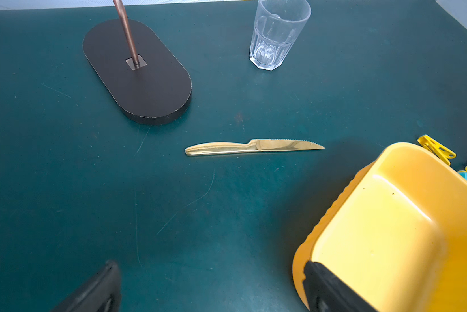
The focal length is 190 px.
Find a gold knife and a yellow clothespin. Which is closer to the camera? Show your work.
Gold knife: pixel (213, 148), depth ≈ 27.9 cm
Yellow clothespin: pixel (436, 145), depth ≈ 31.3 cm
Compare the depths: 27.9 < 31.3
Closer to the camera: gold knife
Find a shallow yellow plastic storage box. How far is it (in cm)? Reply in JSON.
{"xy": [400, 236], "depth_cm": 25.8}
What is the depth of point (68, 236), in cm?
21.7
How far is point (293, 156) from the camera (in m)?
0.291
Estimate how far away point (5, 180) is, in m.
0.232
